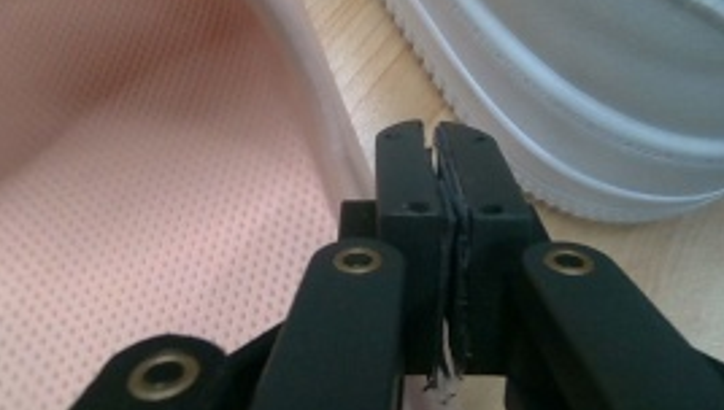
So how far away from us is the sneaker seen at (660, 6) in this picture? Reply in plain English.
The sneaker seen at (660, 6) sits 8.7 cm from the camera.

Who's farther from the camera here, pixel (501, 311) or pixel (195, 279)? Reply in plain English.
Ranking pixel (501, 311) and pixel (195, 279) by depth, the farther comes out as pixel (195, 279).

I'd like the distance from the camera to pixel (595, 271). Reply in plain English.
Pixel (595, 271) sits 7.3 cm from the camera.

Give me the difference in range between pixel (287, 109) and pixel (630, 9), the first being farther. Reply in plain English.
The offset in depth of pixel (287, 109) relative to pixel (630, 9) is 5.4 cm.

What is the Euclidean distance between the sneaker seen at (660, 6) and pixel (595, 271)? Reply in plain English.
A string stretched from the sneaker seen at (660, 6) to pixel (595, 271) would measure 4.5 cm.

